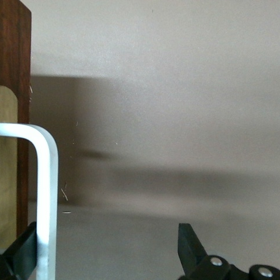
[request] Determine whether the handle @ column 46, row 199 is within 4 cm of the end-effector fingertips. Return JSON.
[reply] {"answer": false}
